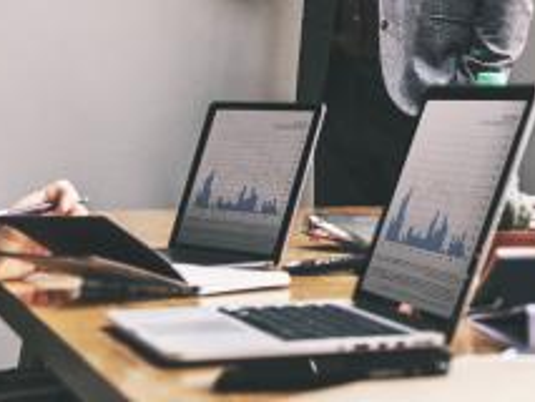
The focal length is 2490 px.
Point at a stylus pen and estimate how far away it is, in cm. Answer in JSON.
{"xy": [3, 212], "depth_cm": 253.4}
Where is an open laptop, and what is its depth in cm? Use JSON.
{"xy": [400, 247], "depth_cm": 206.7}
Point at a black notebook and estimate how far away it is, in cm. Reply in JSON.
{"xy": [126, 257], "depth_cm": 219.4}
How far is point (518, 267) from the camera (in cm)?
185.5
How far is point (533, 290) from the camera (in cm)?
185.9
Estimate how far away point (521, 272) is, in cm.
185.6
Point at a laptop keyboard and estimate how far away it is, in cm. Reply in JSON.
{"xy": [310, 322], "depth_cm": 191.4}
